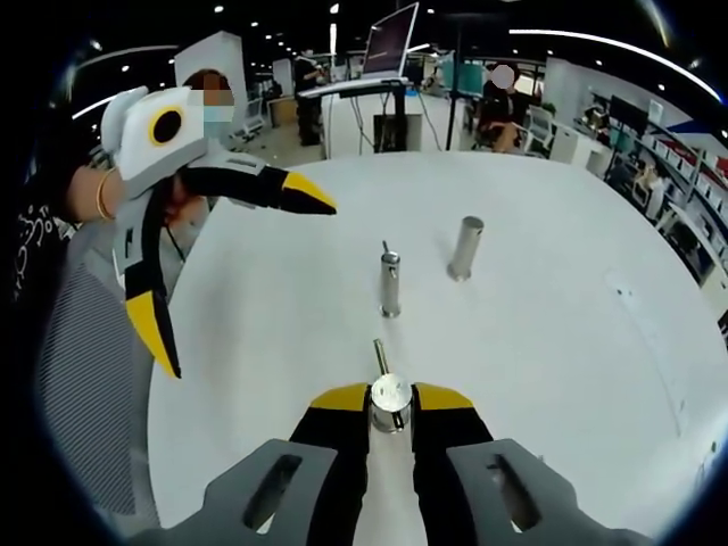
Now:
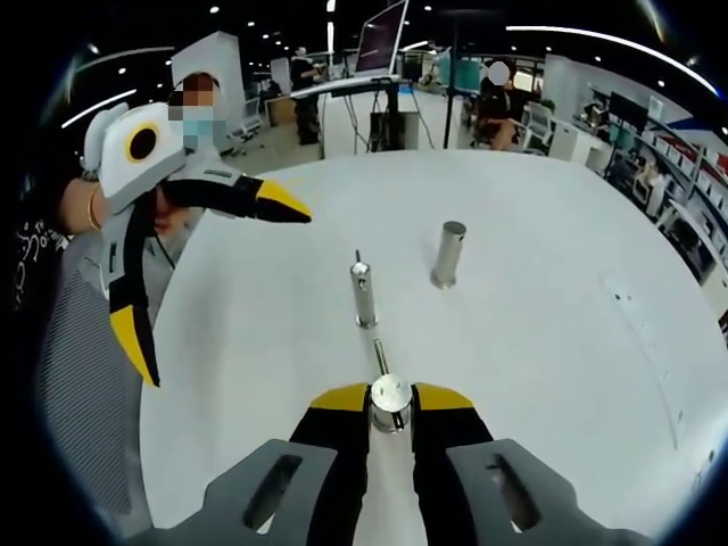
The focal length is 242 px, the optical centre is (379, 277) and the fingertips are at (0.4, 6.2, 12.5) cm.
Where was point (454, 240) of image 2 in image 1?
[473, 234]
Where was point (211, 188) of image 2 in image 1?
[233, 177]
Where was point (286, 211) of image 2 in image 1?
[311, 202]
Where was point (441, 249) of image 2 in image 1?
[459, 243]
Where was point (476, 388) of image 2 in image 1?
[480, 386]
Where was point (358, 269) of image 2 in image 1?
[390, 256]
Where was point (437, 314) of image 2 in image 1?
[452, 307]
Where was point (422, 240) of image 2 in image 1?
[436, 237]
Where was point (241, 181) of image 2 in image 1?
[265, 171]
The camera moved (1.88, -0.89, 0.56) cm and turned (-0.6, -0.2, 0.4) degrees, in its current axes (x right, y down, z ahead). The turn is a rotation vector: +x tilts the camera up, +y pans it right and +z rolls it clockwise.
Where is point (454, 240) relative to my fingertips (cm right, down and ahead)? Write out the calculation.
Match in image 1: (473, 234)
Lens distortion: too large to triangulate
Estimated depth ≈ 18.5 cm
Right of the camera ≈ 6.0 cm
Down from the camera ≈ -3.0 cm
Offset = (right, down, depth) - fingertips = (6.0, -3.0, 18.5) - (0.4, 6.2, 12.5) = (5.6, -9.2, 6.0) cm
If I closed now, would that point be between the fingertips? no
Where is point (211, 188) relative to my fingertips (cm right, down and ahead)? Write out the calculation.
Match in image 1: (233, 177)
Lens distortion: too large to triangulate
Estimated depth ≈ 14.3 cm
Right of the camera ≈ -13.0 cm
Down from the camera ≈ -6.9 cm
Offset = (right, down, depth) - fingertips = (-13.0, -6.9, 14.3) - (0.4, 6.2, 12.5) = (-13.4, -13.1, 1.8) cm
If I closed now, would that point be between the fingertips? no
